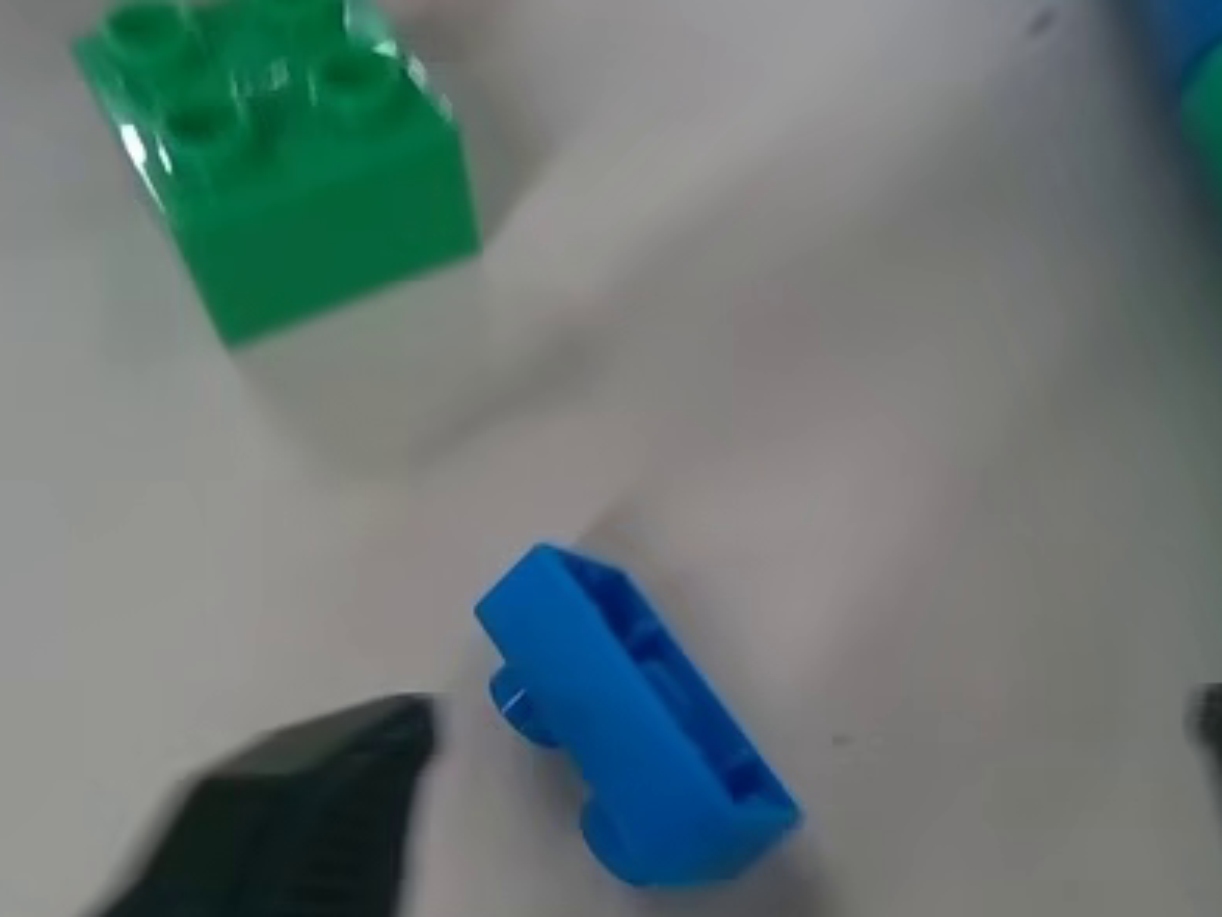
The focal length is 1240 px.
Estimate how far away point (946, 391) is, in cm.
14.7
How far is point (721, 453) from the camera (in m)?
0.142
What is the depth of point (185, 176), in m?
0.127
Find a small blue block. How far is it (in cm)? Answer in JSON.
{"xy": [600, 684], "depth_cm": 10.6}
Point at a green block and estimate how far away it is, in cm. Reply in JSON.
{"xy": [294, 148], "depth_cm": 13.1}
